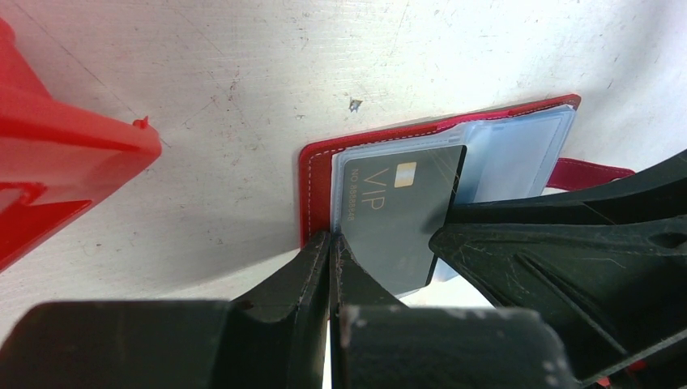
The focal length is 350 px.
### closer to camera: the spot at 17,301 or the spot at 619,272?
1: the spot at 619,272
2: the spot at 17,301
2

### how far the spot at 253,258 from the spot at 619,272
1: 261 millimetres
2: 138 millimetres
2

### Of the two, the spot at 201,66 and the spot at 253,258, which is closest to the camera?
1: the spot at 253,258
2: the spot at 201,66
2

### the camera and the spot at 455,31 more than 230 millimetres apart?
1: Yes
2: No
2

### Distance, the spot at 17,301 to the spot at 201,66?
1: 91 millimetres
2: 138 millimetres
1

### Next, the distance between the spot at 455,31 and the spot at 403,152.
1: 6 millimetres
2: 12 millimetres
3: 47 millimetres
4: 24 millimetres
3

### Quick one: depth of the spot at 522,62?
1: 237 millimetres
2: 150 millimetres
2

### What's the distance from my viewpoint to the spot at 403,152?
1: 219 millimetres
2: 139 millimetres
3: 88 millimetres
2

